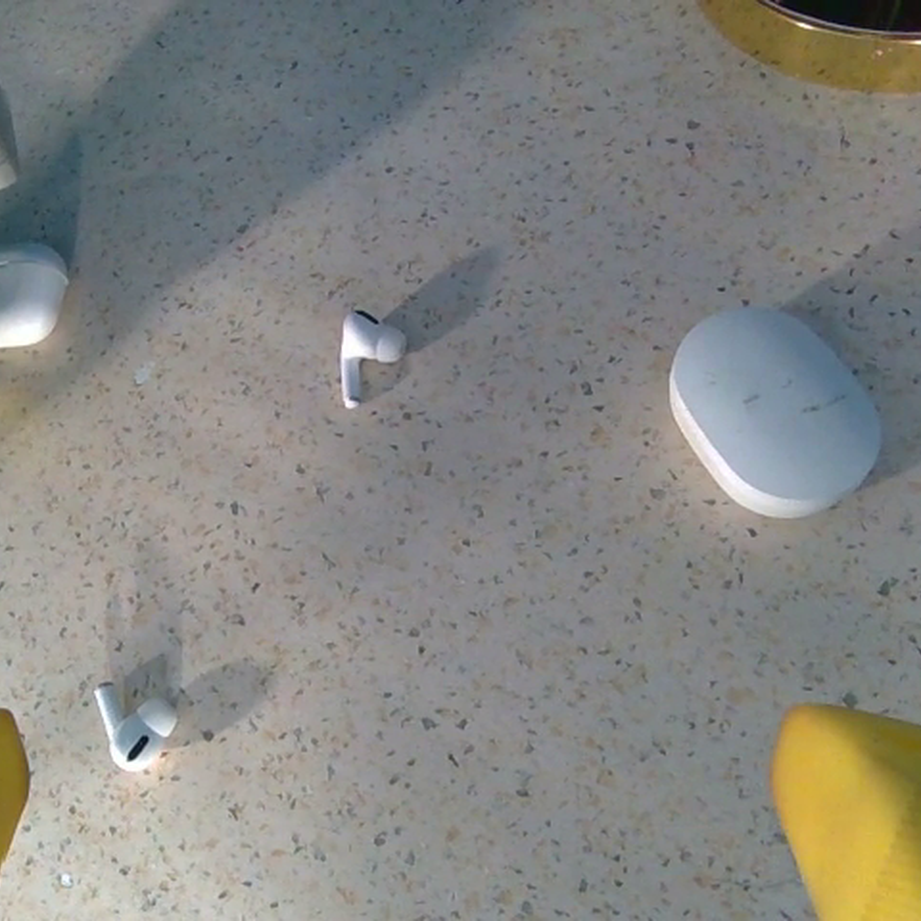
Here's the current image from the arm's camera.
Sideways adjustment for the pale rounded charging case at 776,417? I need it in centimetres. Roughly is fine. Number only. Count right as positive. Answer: +10
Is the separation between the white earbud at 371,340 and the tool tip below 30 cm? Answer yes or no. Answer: Yes
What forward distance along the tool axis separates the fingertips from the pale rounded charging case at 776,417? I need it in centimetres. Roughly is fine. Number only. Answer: 11
